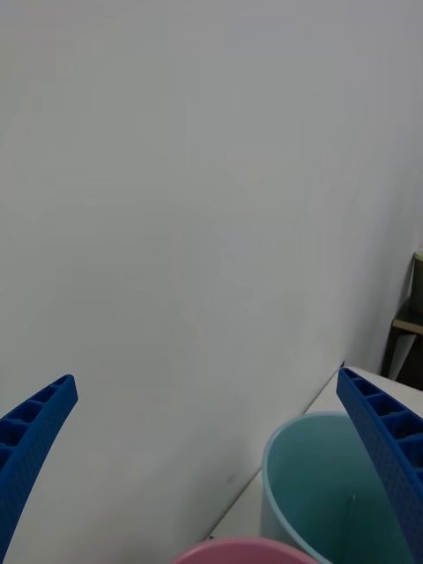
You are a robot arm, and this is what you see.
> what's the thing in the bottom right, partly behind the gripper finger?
a teal cup-like container
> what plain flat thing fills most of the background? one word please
wall
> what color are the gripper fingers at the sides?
dark blue
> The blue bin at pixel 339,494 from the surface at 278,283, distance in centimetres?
It comes to 25.4 cm.
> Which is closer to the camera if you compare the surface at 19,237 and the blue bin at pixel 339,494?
The surface at 19,237, it seems.
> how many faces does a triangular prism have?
a triangular prism has five faces.
